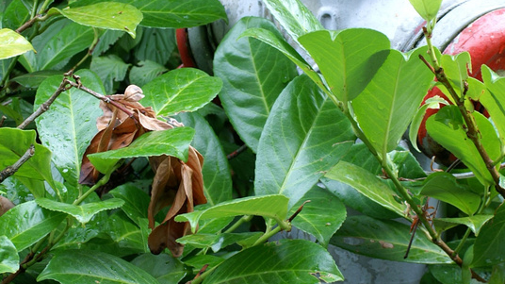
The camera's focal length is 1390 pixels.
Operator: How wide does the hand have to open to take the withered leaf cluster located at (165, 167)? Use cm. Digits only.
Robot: 9.7
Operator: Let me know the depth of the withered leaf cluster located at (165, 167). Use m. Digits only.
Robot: 1.189
